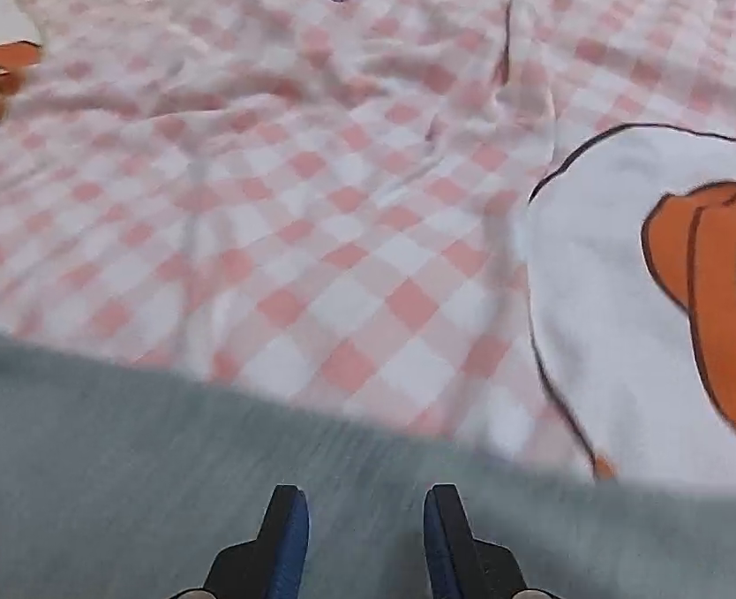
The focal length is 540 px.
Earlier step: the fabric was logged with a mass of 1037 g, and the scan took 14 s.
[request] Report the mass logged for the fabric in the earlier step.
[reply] 1037 g
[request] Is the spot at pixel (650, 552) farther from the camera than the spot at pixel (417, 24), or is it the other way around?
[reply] spot at pixel (417, 24)
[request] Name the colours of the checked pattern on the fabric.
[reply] pink and white
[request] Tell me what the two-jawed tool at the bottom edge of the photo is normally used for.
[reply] grasping and holding objects
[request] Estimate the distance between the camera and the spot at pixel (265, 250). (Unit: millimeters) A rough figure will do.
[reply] 230
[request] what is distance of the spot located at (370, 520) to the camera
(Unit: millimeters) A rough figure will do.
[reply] 135
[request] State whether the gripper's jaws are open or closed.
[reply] The gripper's jaws are open.
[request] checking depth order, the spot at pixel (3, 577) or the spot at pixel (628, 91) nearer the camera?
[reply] spot at pixel (3, 577)
